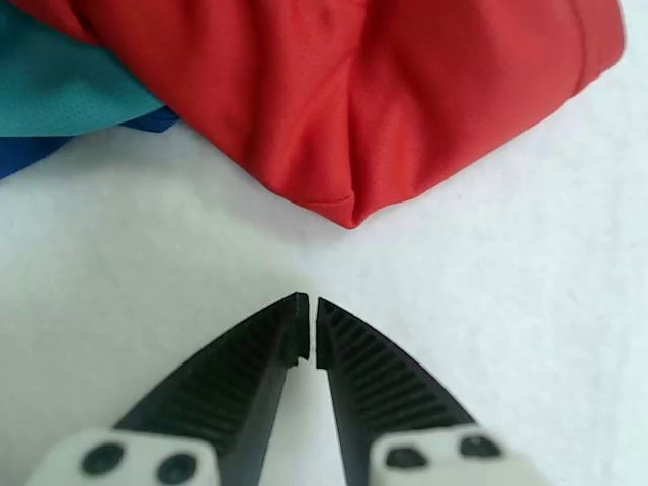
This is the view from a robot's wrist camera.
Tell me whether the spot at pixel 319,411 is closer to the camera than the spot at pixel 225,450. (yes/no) no
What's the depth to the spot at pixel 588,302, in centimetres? 14.7
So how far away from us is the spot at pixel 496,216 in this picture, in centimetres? 15.0
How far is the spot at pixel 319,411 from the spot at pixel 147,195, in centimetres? 8.8
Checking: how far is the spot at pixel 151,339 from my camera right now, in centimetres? 14.6
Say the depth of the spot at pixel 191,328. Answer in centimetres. 14.6
